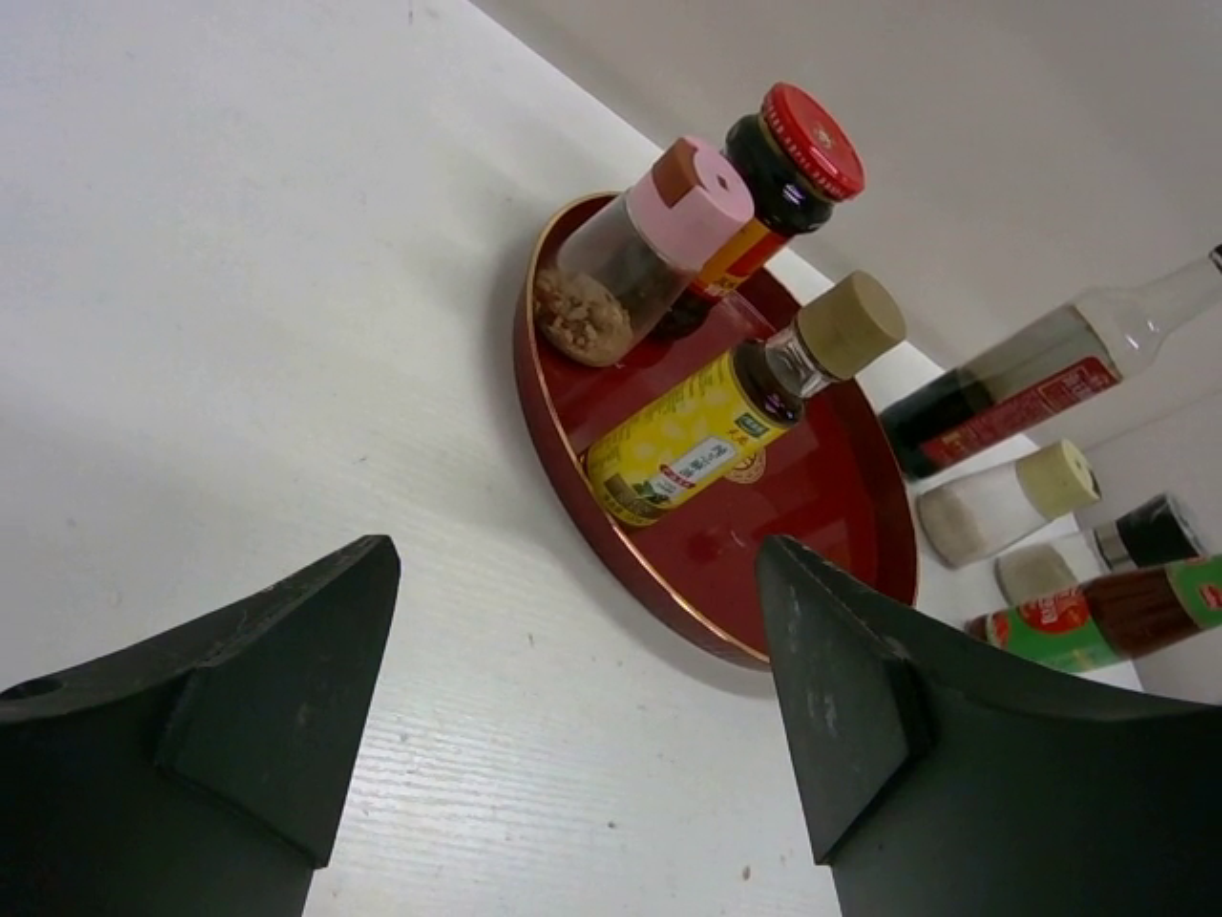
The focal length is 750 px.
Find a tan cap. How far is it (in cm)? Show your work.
Pixel: (850, 325)
Edges: (811, 354), (890, 296)
Span in pixels = √((890 - 811)² + (354 - 296)²) = 98 px
True span ≈ 3.4 cm
Distance from the camera = focal length × true span / span in pixels = 750 × 3.4 / 98 = 26.0 cm
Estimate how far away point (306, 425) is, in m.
0.27
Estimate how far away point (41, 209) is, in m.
0.24
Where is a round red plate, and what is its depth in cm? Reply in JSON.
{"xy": [825, 486], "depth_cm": 47.9}
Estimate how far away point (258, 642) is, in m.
0.09
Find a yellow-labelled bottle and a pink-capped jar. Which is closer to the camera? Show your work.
Yellow-labelled bottle: pixel (749, 396), depth ≈ 26.4 cm
Pink-capped jar: pixel (625, 266), depth ≈ 33.7 cm
Depths: 26.4 < 33.7
Closer: yellow-labelled bottle
